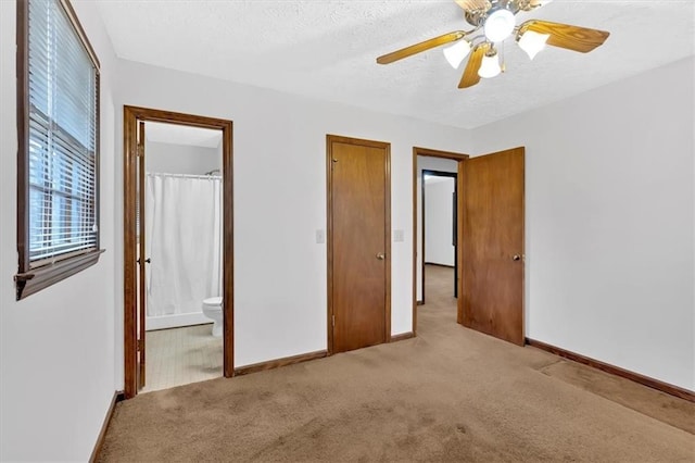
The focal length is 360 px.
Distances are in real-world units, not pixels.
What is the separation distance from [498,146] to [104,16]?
357 cm

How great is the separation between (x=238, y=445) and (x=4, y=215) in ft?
5.35

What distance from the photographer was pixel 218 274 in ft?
14.7

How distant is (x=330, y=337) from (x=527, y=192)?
94.7 inches

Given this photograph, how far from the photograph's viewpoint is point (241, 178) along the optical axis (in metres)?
2.86

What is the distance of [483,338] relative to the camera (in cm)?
379

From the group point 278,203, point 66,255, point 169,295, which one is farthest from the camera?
point 169,295

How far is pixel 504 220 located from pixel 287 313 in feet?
7.83

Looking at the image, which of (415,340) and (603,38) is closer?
(603,38)

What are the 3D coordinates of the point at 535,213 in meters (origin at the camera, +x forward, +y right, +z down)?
(3.53, 1.85, -0.18)

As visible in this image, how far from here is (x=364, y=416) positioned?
2.26 m

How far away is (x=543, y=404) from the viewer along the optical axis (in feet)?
7.89

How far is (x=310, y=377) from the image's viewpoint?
2.83 m

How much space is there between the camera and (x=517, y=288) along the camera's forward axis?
362 centimetres

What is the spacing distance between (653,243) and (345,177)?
2.46 metres

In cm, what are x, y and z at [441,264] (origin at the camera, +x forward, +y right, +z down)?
(988, 258, 91)

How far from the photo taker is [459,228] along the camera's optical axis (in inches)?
169

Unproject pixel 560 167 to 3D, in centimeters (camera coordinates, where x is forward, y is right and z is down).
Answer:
(329, 195, -58)

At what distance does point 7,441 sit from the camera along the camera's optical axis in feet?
3.12

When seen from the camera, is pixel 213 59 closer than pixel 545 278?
Yes

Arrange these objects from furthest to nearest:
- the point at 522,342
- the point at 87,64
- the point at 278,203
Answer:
1. the point at 522,342
2. the point at 278,203
3. the point at 87,64

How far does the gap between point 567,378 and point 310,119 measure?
3.01m
